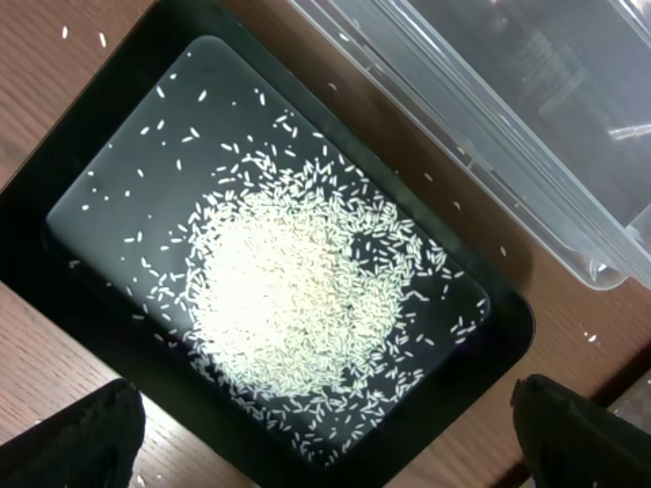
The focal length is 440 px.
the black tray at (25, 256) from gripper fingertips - 24.2cm
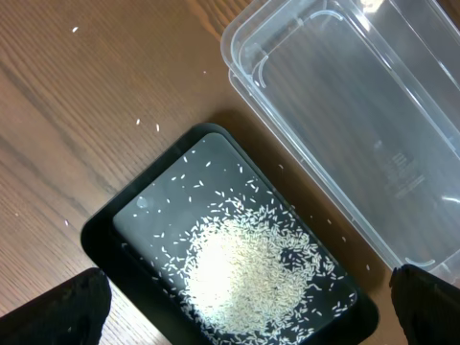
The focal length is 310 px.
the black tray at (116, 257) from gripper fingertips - 29.0cm
